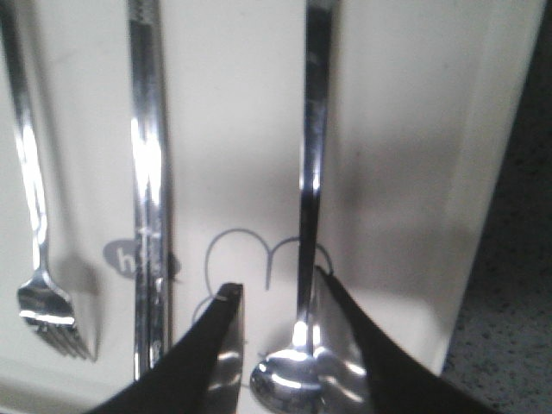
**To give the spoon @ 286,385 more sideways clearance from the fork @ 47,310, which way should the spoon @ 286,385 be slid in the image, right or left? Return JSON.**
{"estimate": "right"}

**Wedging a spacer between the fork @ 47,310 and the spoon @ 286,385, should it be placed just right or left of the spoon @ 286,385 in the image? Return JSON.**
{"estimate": "left"}

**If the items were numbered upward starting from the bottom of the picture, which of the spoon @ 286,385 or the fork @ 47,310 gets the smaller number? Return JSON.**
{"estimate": "the spoon"}

